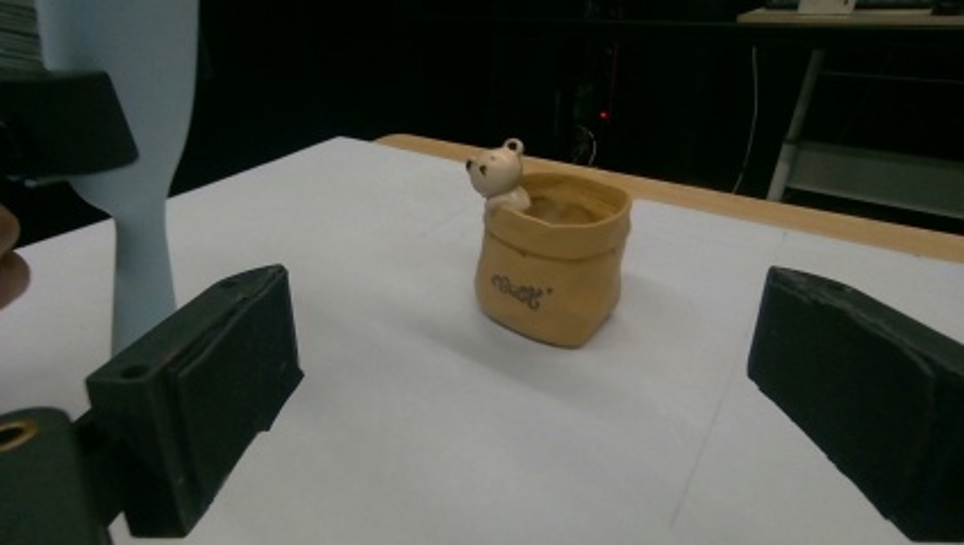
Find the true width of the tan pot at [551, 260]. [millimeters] It measures about 74 mm.
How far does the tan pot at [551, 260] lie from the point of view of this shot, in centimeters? Somewhere near 24.7 cm.
